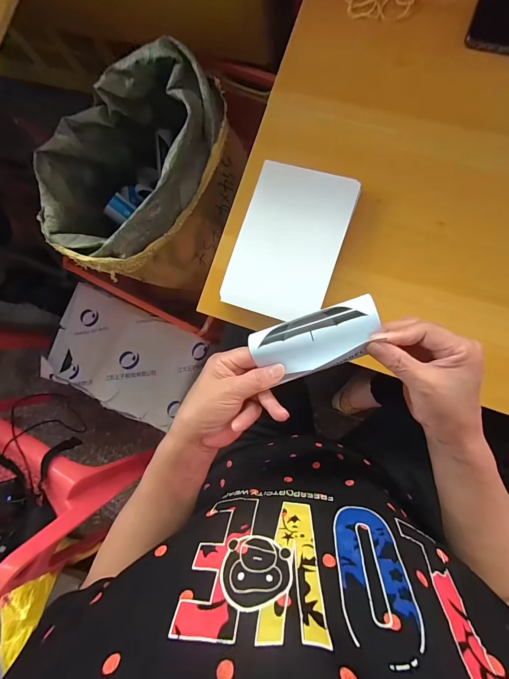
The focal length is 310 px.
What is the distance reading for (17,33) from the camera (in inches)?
37.29

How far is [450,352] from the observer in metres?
0.25

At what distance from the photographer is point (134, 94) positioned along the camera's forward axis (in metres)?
0.53

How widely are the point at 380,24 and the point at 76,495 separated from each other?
37.89 inches

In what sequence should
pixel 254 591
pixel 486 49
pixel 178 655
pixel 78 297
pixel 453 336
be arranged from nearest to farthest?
pixel 178 655 < pixel 254 591 < pixel 453 336 < pixel 486 49 < pixel 78 297

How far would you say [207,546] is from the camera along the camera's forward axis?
0.771 ft

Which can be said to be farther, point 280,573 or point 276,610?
point 280,573

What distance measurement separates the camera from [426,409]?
0.851 feet

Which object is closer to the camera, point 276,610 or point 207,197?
point 276,610

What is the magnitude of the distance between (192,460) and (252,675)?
16.2 centimetres

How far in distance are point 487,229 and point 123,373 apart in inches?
30.19

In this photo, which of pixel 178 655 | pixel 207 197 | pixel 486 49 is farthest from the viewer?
pixel 207 197

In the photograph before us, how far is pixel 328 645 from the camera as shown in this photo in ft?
0.55

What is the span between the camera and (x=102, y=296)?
81.5cm

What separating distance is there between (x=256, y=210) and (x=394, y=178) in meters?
0.21

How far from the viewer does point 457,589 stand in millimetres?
222

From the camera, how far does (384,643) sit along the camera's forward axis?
0.568ft

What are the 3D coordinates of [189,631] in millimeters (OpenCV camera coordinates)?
(-39, 174, 185)

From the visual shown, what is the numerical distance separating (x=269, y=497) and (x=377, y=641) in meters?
0.13

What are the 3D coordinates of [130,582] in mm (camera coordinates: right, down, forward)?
(-87, 171, 218)

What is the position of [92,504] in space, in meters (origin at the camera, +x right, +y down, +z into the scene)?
(-0.349, 0.356, 0.667)

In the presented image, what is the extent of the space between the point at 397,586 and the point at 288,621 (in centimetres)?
7.8

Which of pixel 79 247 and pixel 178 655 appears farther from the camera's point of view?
pixel 79 247
